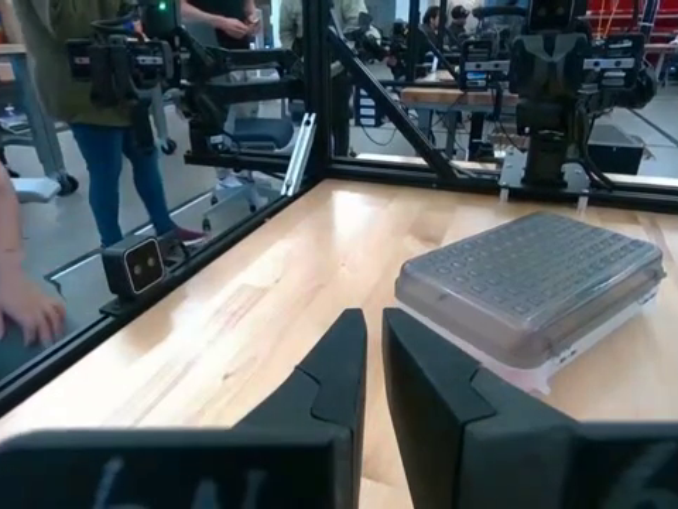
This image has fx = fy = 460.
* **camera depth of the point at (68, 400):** 32.3cm
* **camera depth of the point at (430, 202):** 69.2cm
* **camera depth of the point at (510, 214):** 64.6cm
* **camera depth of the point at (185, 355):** 36.9cm
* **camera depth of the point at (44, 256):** 239.5cm
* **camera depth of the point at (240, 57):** 89.6cm
